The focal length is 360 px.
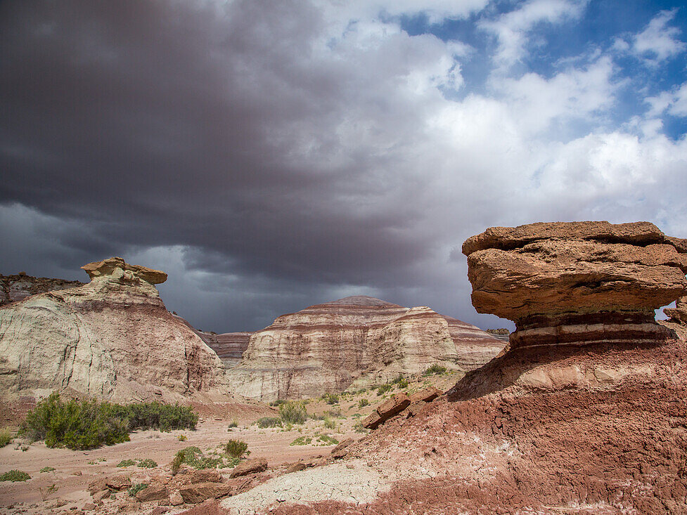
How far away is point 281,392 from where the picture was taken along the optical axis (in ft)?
121

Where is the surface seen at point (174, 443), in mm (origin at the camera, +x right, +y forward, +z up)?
(-6215, 13642, -6889)

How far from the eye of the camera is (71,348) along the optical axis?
18647 mm

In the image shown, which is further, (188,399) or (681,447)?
(188,399)

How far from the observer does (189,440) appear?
48.7ft

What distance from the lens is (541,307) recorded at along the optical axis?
609 cm

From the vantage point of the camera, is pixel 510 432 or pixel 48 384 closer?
pixel 510 432

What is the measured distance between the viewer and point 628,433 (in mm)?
4720

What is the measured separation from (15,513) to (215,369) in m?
22.6

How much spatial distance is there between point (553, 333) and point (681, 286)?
201cm

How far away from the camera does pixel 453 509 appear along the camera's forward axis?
14.2 feet

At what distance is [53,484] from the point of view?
7.86m

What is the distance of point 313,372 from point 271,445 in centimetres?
2599

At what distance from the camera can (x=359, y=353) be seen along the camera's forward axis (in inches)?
1704

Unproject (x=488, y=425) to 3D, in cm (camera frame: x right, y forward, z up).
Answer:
(229, 560, -265)

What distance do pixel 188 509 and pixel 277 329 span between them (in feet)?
129

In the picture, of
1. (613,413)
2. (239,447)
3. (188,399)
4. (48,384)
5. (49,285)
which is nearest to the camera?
(613,413)

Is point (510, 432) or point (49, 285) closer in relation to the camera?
point (510, 432)

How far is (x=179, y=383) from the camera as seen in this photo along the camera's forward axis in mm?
24164

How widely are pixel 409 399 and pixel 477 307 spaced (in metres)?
3.73

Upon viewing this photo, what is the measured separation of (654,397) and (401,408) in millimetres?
5349

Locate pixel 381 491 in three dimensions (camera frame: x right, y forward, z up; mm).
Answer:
(506, 4720, -3069)

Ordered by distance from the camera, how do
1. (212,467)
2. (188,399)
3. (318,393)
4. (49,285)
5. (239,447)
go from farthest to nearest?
(318,393)
(49,285)
(188,399)
(239,447)
(212,467)
